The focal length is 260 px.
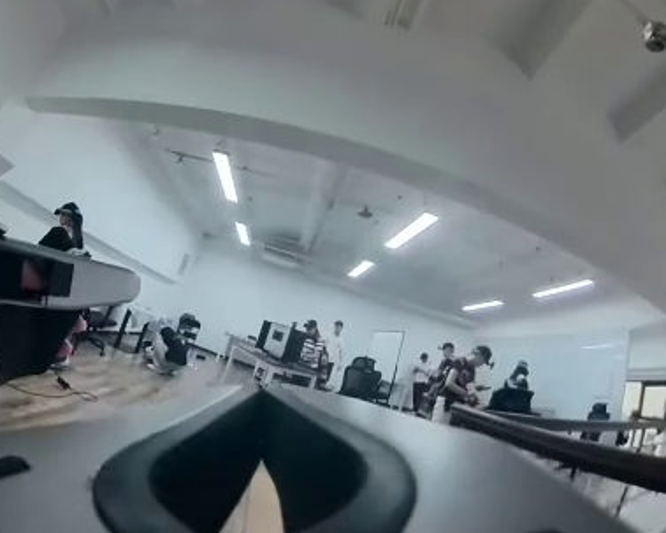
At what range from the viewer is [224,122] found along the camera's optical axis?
4.175 feet

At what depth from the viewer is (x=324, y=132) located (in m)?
1.27

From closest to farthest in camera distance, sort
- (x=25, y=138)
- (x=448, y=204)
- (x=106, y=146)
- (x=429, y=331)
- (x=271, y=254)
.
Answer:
(x=25, y=138) < (x=106, y=146) < (x=448, y=204) < (x=271, y=254) < (x=429, y=331)

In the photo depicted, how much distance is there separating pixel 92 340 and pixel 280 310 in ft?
11.80

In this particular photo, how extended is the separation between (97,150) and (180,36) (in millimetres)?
2046

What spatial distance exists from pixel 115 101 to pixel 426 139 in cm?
191.8

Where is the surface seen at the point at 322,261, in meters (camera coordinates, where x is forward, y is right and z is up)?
(5.684, -0.218, 0.113)

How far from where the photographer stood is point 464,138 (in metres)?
1.46

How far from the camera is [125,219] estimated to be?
10.172 ft

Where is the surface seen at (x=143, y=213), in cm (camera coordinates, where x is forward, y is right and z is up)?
(350.9, -307.9, 88.1)

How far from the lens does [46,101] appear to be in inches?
39.76

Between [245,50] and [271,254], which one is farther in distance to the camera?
[271,254]

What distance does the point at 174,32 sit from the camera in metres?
1.26

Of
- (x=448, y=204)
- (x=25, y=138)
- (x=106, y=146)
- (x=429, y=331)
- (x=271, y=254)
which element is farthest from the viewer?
(x=429, y=331)

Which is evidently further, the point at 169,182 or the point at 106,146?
the point at 169,182

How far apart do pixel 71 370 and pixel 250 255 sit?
4.18 m

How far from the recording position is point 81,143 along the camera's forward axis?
1.90 metres

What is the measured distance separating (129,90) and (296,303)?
4873 millimetres

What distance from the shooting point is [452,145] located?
4.668 ft

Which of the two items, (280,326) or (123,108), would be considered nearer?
(123,108)

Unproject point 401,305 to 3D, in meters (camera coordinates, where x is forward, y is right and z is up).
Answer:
(6.184, 1.586, -0.882)

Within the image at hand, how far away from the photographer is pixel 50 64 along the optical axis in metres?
1.01

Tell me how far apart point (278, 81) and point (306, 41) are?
46.1 cm
